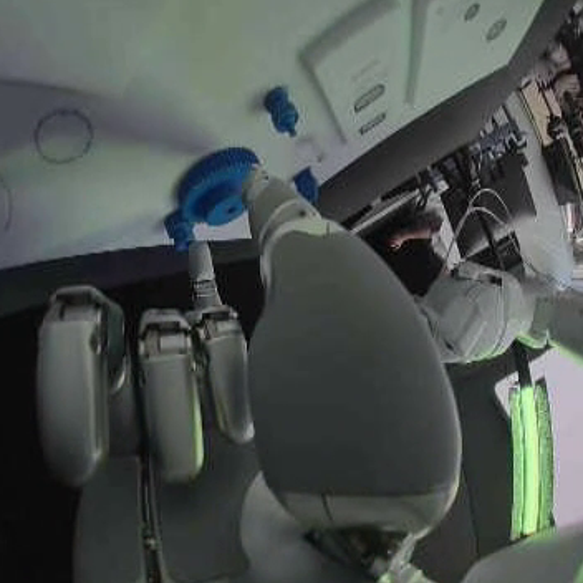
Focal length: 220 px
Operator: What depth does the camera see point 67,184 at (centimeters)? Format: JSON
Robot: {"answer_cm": 6.6}
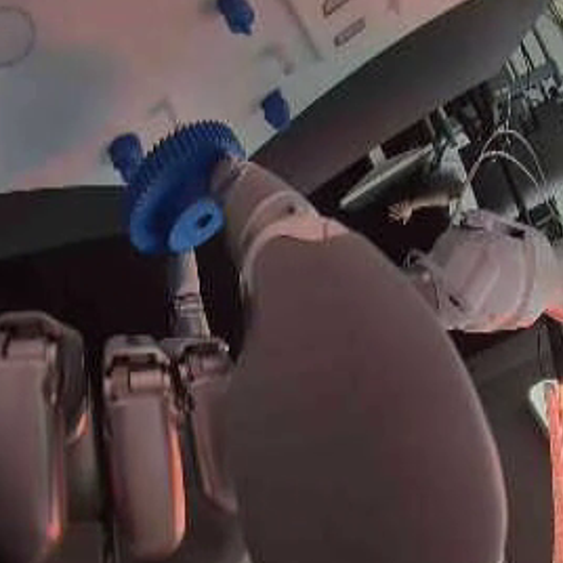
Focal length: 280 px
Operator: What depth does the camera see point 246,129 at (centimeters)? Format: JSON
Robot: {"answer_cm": 25.0}
